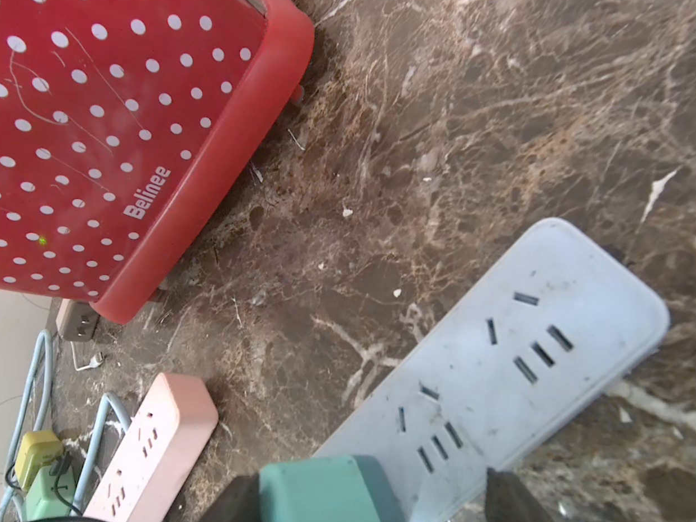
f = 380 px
Which word wrongly describes where the pale-blue power strip @ (507, 353) is relative to the teal adapter @ (322, 499), left or right? left
To slip past the pale-blue power strip @ (507, 353) without contact, should the gripper travel along the left or right part of the frame? left
